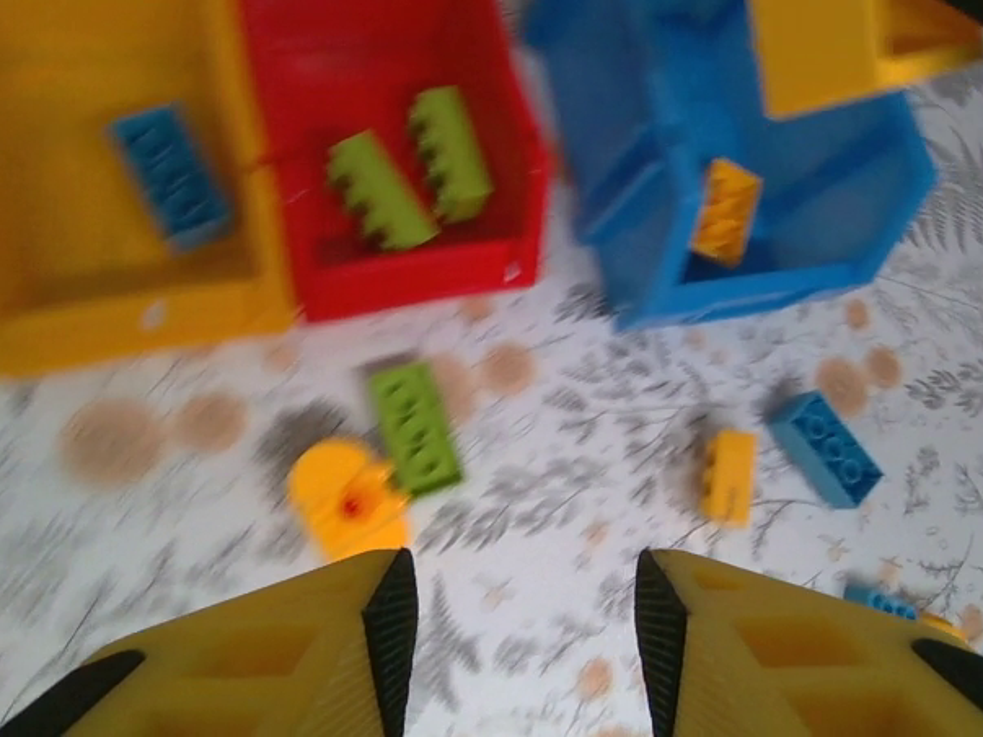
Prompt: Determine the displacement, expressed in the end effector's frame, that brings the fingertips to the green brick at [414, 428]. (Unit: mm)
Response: Left: 51 mm; down: 100 mm; forward: 193 mm.

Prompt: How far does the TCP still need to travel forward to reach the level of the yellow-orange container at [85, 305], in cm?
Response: 16.1 cm.

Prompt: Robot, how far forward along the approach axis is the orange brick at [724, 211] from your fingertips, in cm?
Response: 31.4 cm.

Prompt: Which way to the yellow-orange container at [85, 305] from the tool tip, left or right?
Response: Left.

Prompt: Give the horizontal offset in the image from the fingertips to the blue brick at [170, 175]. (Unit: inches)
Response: Left: 6.5 in.

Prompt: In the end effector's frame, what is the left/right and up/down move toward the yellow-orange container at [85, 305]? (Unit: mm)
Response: Left: 172 mm; down: 22 mm.

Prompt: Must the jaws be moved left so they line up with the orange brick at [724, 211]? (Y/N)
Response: N.

